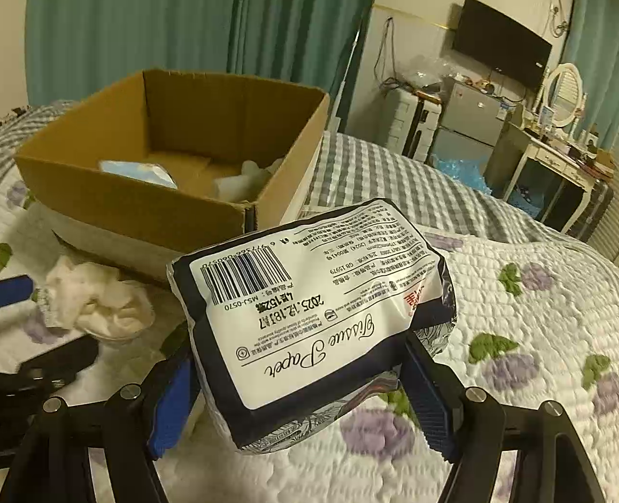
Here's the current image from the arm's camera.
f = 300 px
Work out which of pixel (218, 481) and pixel (229, 58) is closer to the camera. -> pixel (218, 481)
distance pixel (277, 255) and pixel (210, 499)
(Unit: inches) Number only. -> 5.6
What's the range from the camera to pixel (388, 439)? (Unit: inches) Number only. -> 6.1
